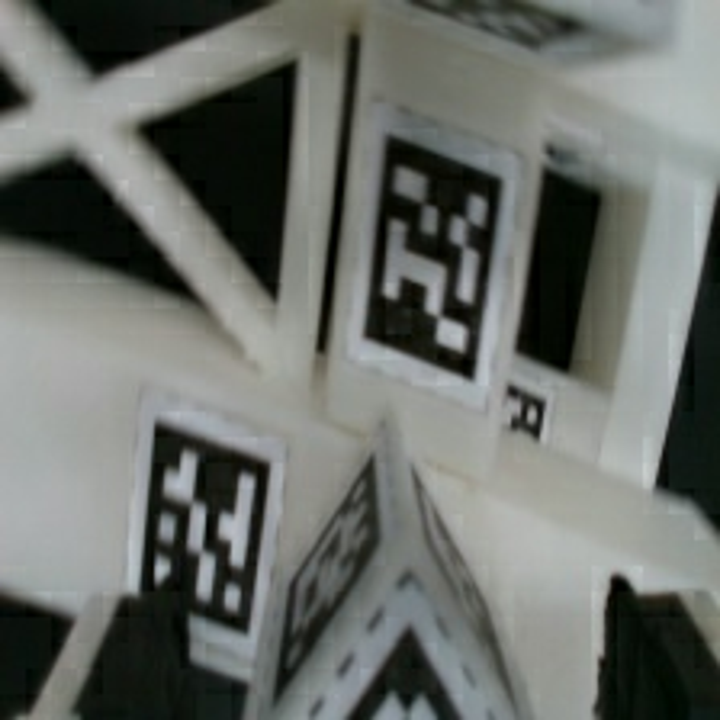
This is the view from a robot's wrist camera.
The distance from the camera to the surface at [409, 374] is 9.2 centimetres.
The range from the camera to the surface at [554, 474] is 11.4 centimetres.
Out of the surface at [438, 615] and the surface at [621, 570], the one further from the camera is the surface at [621, 570].
